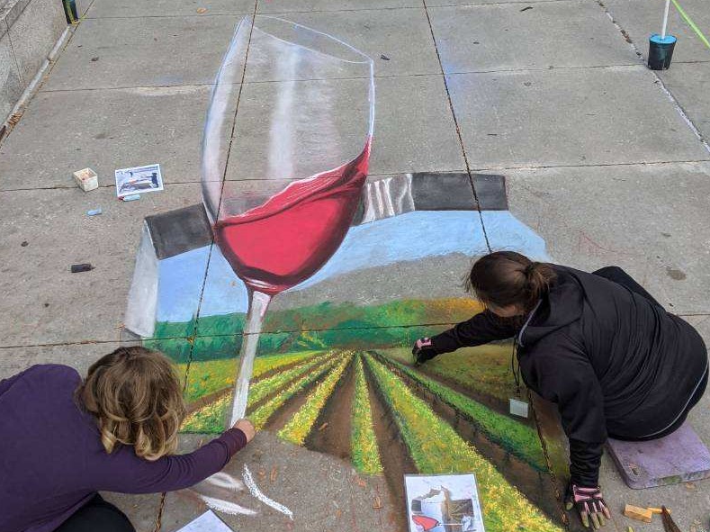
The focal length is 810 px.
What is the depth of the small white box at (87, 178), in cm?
478.1
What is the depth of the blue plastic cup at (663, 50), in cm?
590.2
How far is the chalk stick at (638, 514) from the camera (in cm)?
291.8
